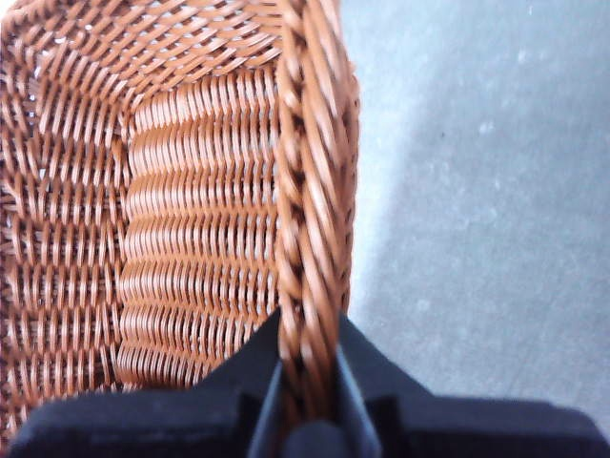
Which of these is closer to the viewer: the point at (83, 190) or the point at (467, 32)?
The point at (83, 190).

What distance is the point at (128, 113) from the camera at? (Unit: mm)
Approximately 256 millimetres.

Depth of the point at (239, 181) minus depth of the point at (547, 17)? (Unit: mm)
Approximately -226 millimetres.

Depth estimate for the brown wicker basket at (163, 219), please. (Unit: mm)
Approximately 236 millimetres.

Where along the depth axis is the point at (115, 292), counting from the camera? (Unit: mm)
Approximately 251 millimetres.

